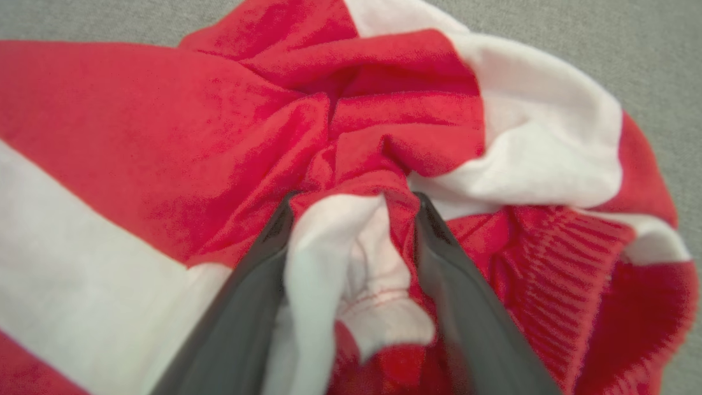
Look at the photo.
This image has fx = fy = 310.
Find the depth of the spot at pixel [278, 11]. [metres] Maybe 0.10 m.
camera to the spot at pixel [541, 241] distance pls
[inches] Approximately 3 in.
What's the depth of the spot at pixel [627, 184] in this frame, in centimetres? Estimated at 8 cm.
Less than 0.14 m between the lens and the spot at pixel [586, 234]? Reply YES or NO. YES
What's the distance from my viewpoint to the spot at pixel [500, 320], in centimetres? Maybe 6 cm.
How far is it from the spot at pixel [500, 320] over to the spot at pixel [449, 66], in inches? I get 3 in.
